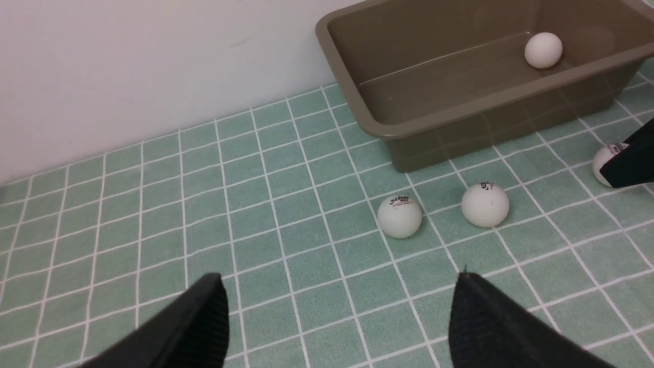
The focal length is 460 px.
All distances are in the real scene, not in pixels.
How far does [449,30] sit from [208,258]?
0.395 m

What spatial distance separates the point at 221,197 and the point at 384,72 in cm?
26.0

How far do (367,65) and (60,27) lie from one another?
34.1 cm

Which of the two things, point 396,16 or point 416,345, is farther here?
point 396,16

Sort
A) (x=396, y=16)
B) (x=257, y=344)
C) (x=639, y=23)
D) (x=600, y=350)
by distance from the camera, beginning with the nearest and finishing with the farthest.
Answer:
(x=600, y=350)
(x=257, y=344)
(x=639, y=23)
(x=396, y=16)

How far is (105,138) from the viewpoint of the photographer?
592mm

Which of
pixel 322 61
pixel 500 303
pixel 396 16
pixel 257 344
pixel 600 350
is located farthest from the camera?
pixel 322 61

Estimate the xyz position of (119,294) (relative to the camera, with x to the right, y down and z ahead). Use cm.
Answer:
(-20.0, 10.6, 44.7)

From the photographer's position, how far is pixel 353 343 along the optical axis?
37.4 centimetres

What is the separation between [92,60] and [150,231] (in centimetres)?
20.1

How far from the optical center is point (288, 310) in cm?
40.3

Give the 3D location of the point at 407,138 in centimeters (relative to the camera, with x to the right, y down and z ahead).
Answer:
(7.3, -4.2, 42.2)

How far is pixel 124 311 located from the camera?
1.419 ft

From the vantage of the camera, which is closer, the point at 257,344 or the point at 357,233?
the point at 257,344

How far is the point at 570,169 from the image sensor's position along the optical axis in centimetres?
44.8

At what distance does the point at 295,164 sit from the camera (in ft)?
1.713

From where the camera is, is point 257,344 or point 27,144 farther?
point 27,144

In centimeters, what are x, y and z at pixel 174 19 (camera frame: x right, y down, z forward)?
(-16.5, -17.9, 50.7)

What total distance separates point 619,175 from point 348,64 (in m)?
0.318

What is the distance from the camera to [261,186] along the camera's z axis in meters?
0.509

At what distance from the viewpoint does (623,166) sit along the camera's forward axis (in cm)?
38.3

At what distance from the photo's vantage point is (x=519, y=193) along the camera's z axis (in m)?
0.442

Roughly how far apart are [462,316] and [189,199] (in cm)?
44.6
